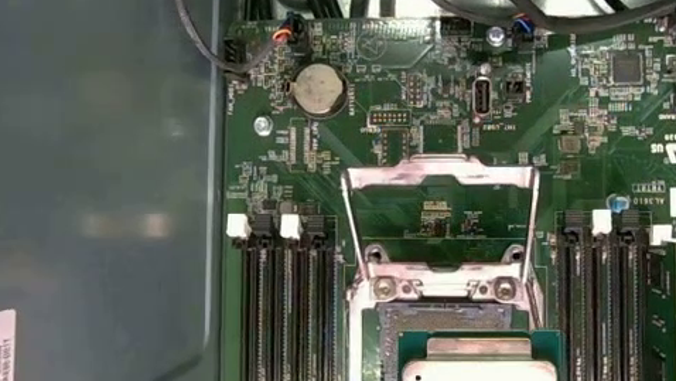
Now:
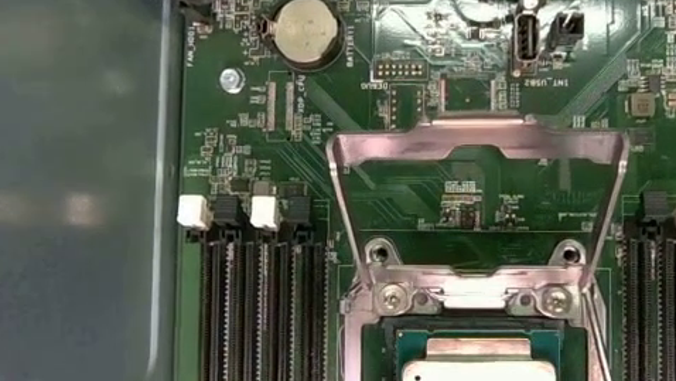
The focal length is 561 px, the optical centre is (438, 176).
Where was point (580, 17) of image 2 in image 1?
[522, 81]
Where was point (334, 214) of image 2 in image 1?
[341, 226]
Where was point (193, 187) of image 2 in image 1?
[234, 207]
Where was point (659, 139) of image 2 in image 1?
[583, 169]
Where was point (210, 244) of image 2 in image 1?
[248, 249]
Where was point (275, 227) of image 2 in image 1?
[298, 237]
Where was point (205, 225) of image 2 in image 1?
[246, 236]
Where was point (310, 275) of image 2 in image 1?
[323, 272]
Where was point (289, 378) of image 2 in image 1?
[307, 349]
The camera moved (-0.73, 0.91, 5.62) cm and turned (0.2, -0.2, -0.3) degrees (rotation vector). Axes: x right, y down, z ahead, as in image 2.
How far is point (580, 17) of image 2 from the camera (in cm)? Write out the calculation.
Match in image 1: (522, 81)
Lens distortion: small
With the camera's turn undone = (522, 81) rotated by (-0.2, 0.2, 0.3) degrees = (524, 83)
Parallax in y = 83 - 17 = 66 px
Pixels from centre = 83 - 176 = -93 px
Depth = (focal length * move down - pixels from centre * move ahead) / parallax = (561 * 0.91 - (-93) * 5.62) / 66 = (510.51 - (-522.66)) / 66 = 1033.17 / 66 = 15.7 cm
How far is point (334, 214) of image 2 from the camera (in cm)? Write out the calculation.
Match in image 1: (341, 226)
Lens distortion: small
With the camera's turn undone = (341, 226) rotated by (-0.2, 0.2, 0.3) degrees = (343, 227)
Parallax in y = 227 - 214 = 13 px
Pixels from centre = 227 - 176 = 51 px
Depth = (focal length * move down - pixels from centre * move ahead) / parallax = (561 * 0.91 - 51 * 5.62) / 13 = (510.51 - 286.62) / 13 = 223.89 / 13 = 17.2 cm
